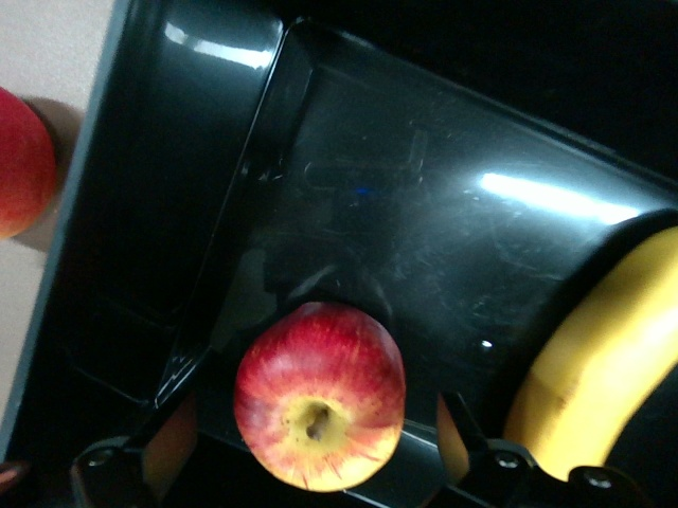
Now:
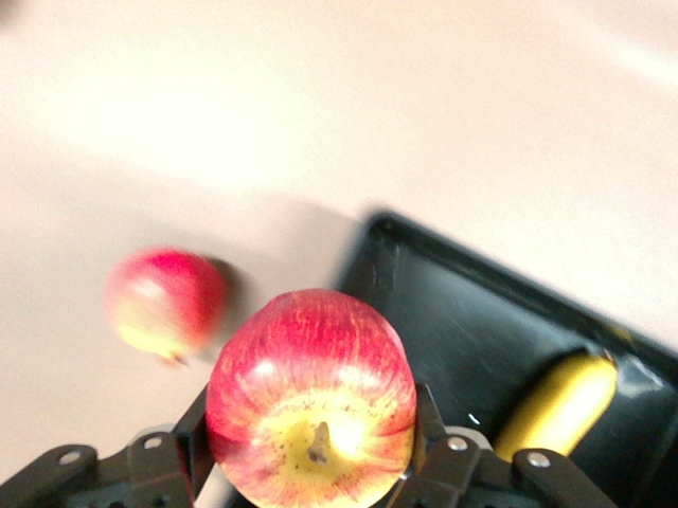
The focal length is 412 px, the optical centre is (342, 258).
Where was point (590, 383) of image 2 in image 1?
out of view
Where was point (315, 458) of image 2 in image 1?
moved
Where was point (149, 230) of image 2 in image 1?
out of view
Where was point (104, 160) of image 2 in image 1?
out of view
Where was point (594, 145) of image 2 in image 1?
out of view
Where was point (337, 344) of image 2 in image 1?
moved
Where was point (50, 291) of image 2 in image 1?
out of view
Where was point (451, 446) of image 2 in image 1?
on the gripper
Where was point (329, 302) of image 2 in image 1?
moved
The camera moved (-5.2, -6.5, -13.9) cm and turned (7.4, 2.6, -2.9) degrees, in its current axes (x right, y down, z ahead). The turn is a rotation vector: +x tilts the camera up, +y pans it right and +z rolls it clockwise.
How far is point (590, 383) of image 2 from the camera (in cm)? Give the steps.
In image 1: out of view, so can't triangulate
Depth ≈ 30.9 cm
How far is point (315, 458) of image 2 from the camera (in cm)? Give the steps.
In image 1: it moved, so can't triangulate
Depth ≈ 12.3 cm
